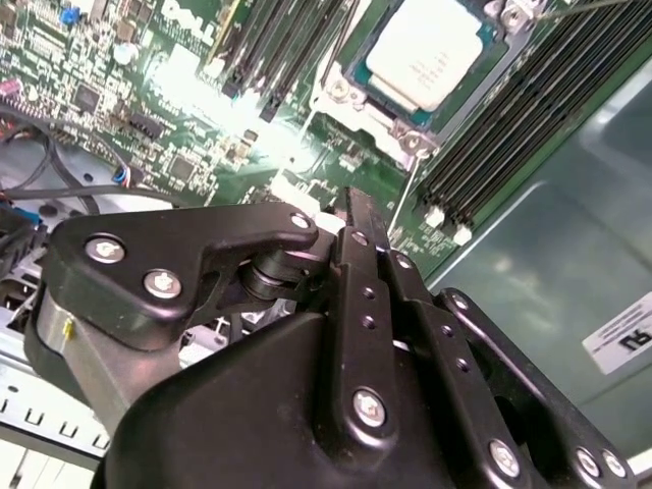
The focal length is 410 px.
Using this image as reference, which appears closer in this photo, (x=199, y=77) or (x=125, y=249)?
(x=125, y=249)

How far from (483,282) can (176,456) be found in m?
0.194

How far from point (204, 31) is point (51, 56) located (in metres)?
0.080

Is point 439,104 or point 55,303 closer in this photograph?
point 55,303

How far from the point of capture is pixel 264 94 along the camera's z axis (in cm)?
19.6

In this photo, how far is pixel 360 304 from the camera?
3.60 inches

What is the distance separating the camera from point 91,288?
67 millimetres

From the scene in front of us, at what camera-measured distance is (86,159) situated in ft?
0.789

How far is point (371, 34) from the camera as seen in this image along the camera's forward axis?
0.189 meters

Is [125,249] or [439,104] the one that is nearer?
[125,249]

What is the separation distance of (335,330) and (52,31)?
21.2 cm

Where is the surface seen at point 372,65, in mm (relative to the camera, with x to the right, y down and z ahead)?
(23, -83, 190)

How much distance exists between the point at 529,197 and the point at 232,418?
20.8 cm

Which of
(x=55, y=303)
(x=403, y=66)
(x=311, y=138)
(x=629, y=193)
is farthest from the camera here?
(x=311, y=138)

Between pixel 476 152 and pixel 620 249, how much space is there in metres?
0.084

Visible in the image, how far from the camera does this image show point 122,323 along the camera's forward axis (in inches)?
2.71

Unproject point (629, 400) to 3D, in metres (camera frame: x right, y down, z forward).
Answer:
(0.096, 0.050, 0.125)

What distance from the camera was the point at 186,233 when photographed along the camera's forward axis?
3.52 inches

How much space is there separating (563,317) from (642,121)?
100 millimetres

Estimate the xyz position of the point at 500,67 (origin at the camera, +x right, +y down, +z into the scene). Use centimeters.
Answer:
(8.6, -8.4, 19.4)

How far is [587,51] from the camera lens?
0.189 m

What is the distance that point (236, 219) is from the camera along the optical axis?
104 millimetres

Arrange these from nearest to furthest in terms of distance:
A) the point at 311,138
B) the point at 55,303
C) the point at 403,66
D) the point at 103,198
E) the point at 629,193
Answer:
the point at 55,303
the point at 629,193
the point at 403,66
the point at 311,138
the point at 103,198
